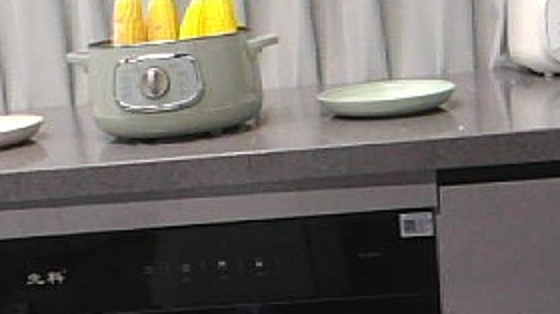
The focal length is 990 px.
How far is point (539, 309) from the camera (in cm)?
121.9
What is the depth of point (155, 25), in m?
1.460
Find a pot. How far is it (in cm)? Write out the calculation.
Location: (175, 87)
Edges: (91, 93), (259, 79)
Size in pixels = sqrt((259 - 91)^2 + (93 - 79)^2) = 169 px
Actual size ≈ 22.9 cm
Distance from the camera = focal length * actual size / size in pixels = 990 * 22.9 / 169 = 134.1 cm
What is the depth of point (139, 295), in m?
1.265
